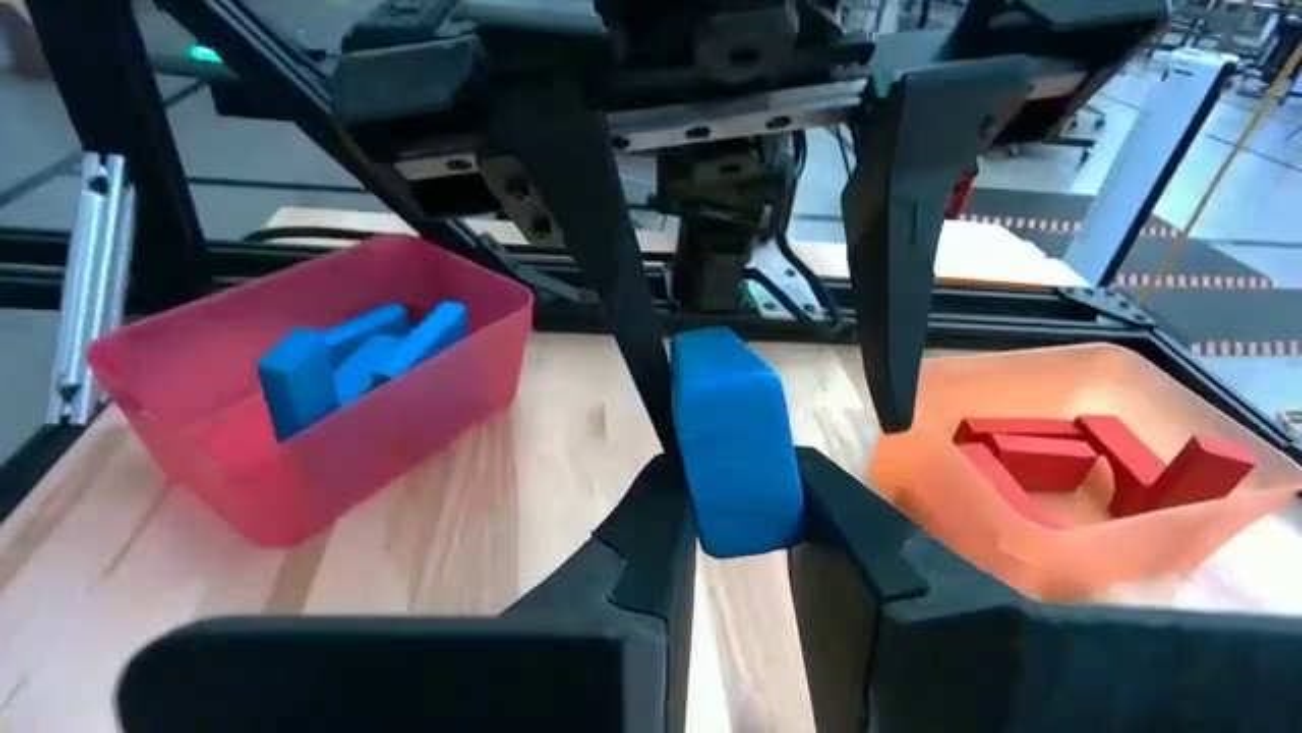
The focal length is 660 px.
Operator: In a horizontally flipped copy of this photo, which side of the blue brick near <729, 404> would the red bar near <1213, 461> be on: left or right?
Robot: left
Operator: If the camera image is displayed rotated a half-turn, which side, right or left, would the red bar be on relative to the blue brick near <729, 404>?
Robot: left
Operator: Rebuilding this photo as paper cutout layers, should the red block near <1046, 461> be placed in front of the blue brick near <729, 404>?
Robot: no
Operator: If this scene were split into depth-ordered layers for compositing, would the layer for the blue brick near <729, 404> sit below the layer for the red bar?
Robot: no
